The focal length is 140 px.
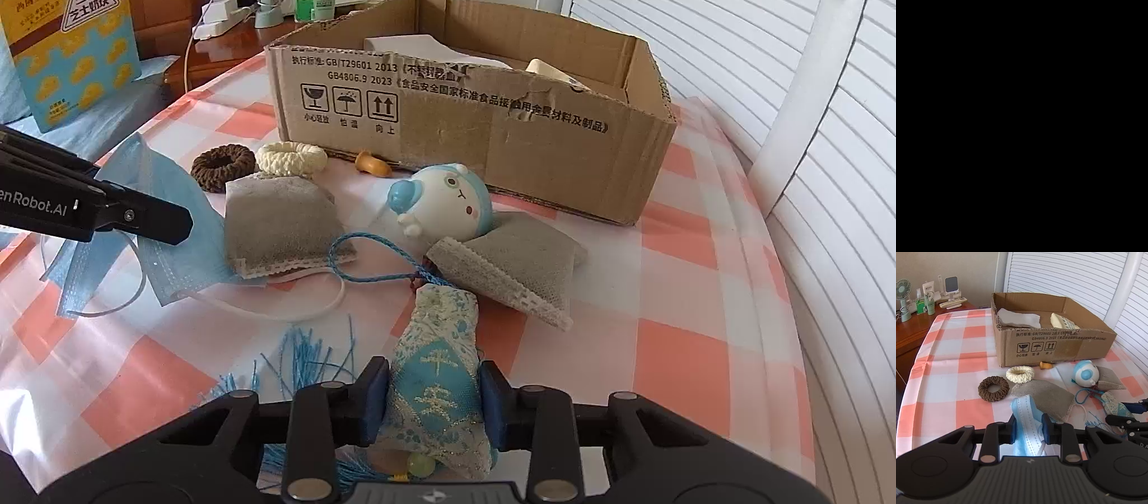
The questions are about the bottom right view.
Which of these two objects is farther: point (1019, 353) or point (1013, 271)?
point (1013, 271)

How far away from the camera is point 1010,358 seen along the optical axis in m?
0.241

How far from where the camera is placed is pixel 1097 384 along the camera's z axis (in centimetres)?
22.4

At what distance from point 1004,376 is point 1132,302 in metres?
0.477

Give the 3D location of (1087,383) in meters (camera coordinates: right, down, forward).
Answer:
(0.109, 0.008, 0.223)

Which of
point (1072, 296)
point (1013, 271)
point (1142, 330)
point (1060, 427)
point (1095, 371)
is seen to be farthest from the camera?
point (1013, 271)

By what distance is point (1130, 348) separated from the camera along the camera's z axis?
0.404 metres

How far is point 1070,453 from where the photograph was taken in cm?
6.3

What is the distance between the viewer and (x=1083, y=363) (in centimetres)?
22.9

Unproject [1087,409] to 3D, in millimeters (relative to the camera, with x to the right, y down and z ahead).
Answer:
(108, 51, 216)

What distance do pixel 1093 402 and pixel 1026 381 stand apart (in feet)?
0.403

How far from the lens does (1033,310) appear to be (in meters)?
0.430

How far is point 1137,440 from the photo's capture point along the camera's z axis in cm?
11.7

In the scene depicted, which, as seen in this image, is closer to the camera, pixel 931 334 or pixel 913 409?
pixel 913 409

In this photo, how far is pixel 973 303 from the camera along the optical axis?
34.94 inches

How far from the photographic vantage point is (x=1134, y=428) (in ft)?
0.455

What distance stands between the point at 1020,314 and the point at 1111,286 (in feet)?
1.259

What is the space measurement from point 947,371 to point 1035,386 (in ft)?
0.521

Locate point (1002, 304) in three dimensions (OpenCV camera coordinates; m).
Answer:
(-0.061, -0.220, 0.390)

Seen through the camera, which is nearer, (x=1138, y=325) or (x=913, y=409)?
(x=913, y=409)

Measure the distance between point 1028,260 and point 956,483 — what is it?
3.042 ft

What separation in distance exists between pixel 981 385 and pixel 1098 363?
0.854 feet

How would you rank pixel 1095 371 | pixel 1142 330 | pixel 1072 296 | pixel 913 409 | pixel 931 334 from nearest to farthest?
1. pixel 913 409
2. pixel 1095 371
3. pixel 931 334
4. pixel 1142 330
5. pixel 1072 296
